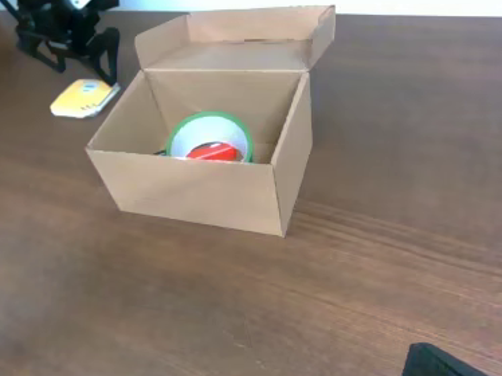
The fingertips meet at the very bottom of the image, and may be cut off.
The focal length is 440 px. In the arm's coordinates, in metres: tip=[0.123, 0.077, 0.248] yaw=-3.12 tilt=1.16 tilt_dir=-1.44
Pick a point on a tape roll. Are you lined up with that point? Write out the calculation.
Tape roll: at (208, 128)
Where the gripper would land if lowered straight down: below the image
Offset right in the image ≈ -0.039 m
Offset up in the image ≈ 0.332 m
Image right, in the arm's axes = (cos(yaw), sin(yaw)) = (cos(-3.12), sin(-3.12)) = (-1.000, -0.022)
Image up, in the arm's axes = (-sin(yaw), cos(yaw)) = (0.022, -1.000)
Move = offset right · image right + offset up · image up = -0.039 · (-1.000, -0.022) + 0.332 · (0.022, -1.000) = (0.046, -0.331) m
New position = tip + move = (0.123, 0.077) + (0.046, -0.331) = (0.169, -0.254) m
Length of the move = √(0.046² + (-0.331)²) = 0.334 m
Lined up (within 0.02 m)? 0.334 ≥ 0.02, so no
